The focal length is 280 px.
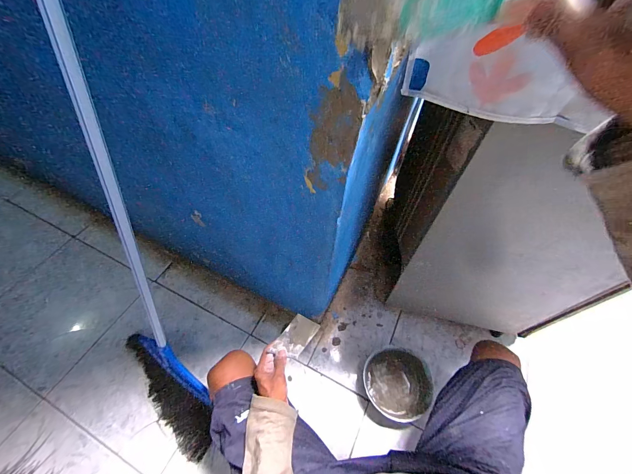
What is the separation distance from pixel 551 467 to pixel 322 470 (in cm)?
72.6

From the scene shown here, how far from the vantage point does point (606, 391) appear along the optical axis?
678mm

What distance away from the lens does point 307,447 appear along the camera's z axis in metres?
0.545

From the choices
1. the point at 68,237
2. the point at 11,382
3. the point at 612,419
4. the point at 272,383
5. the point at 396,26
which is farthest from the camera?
the point at 68,237

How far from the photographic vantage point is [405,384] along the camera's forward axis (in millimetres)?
827

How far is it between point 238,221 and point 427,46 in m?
0.743

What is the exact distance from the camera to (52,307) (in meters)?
0.936

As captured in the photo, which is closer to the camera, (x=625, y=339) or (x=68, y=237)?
(x=625, y=339)

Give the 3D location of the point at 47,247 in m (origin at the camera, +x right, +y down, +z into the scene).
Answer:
(-1.015, 0.039, 1.067)

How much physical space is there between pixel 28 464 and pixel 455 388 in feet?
3.518

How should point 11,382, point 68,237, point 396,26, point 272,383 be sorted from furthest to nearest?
1. point 68,237
2. point 11,382
3. point 272,383
4. point 396,26

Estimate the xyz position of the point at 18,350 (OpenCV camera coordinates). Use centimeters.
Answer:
(-91.3, 34.8, 86.4)

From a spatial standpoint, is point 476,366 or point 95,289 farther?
point 95,289

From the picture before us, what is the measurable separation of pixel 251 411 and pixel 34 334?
0.867m

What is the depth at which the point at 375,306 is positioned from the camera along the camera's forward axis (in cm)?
96.8

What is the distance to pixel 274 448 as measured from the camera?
46.6cm

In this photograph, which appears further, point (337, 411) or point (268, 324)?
point (268, 324)

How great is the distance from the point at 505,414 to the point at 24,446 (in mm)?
1177

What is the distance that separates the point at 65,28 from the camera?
285mm

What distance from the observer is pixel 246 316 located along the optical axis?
3.061 feet

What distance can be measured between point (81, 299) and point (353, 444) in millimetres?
971

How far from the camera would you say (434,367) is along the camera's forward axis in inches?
33.55

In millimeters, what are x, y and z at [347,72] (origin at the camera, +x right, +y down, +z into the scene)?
(29, -152, 264)
